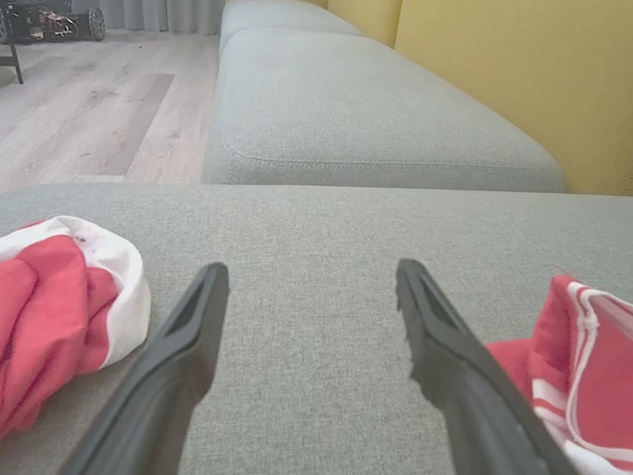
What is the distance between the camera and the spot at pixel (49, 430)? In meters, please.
About 0.190 meters

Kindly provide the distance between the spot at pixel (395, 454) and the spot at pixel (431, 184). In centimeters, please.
About 48.4 centimeters

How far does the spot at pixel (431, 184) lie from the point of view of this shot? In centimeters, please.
About 62.5 centimeters

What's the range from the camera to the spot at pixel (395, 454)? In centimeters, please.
About 19.5 centimeters

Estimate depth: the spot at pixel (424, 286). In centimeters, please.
About 9.5 centimeters

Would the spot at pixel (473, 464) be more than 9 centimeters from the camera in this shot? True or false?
False

